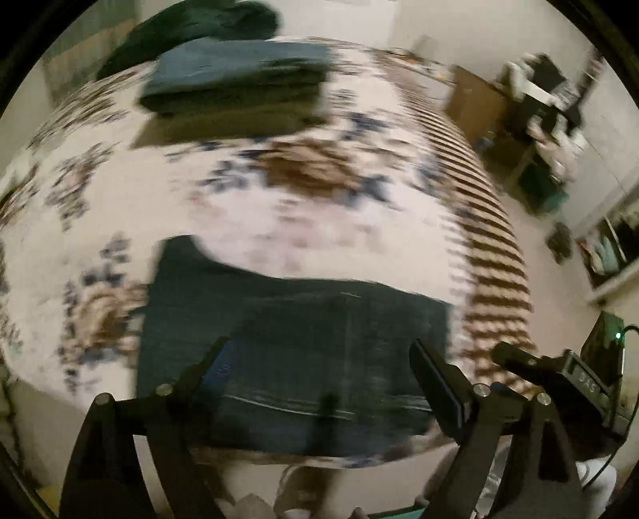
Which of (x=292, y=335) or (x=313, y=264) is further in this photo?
(x=313, y=264)

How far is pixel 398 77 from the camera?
0.684m

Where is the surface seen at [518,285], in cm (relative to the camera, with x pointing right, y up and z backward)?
(32.6, -2.4, -30.8)

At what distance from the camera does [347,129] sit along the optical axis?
1.282 ft

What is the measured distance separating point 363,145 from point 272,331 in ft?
1.087

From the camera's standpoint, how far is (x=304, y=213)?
0.292 metres

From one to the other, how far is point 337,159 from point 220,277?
24.2cm

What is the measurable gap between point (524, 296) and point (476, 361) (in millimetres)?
171

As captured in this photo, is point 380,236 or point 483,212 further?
point 483,212

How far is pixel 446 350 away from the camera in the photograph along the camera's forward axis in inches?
9.64

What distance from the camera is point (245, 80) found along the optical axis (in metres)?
0.267

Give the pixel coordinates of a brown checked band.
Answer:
[491,240]

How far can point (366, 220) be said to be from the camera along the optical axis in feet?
0.990

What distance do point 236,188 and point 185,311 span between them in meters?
0.171

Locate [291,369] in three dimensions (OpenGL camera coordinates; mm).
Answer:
(-28, -91, -210)

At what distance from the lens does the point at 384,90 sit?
1.753ft

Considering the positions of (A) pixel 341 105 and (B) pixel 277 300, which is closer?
(B) pixel 277 300

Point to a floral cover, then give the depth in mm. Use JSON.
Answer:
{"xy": [280, 224], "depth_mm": 282}

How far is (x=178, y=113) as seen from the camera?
0.294 metres
